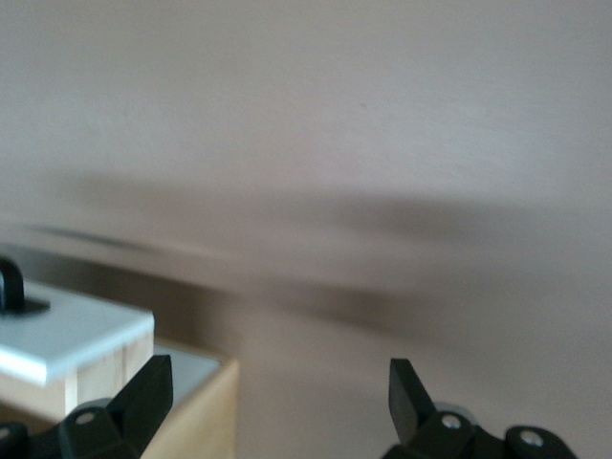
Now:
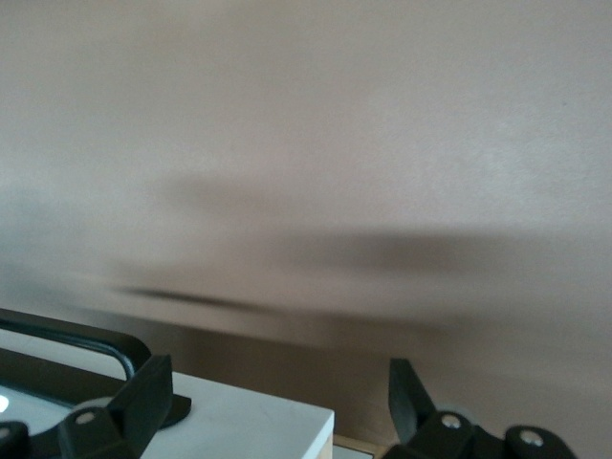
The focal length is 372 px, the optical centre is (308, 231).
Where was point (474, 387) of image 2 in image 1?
[292, 315]
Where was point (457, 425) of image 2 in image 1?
on the gripper
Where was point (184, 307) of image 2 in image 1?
[84, 247]
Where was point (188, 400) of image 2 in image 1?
[48, 302]
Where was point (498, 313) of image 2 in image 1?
[310, 261]
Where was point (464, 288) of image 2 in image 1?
[288, 241]
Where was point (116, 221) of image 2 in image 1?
[26, 169]
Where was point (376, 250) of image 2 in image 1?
[229, 208]
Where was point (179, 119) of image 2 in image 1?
[79, 83]
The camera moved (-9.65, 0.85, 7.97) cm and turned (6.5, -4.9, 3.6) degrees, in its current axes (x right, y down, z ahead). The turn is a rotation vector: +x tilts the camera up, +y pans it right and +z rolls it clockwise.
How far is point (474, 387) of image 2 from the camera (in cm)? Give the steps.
Same point in image 1: (292, 315)
Lens distortion: small
Without the rotation = (292, 315) rotated by (-6.5, 4.9, -3.6) degrees = (331, 361)
Disparity in x = 331 − 474 = -143 px
Pixels from centre = 331 − 308 = 23 px
Depth = (focal length × move right − pixels from centre × move ahead) / disparity = (372 × (-9.65) − 23 × 7.97) / (-143) = (-3589.8 − 183.31) / (-143) = -3773.11 / (-143) = 26.4 cm
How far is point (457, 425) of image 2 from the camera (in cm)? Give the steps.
Same point in image 1: it moves with the camera, so can't triangulate
Depth by eye ≈ 10.1 cm
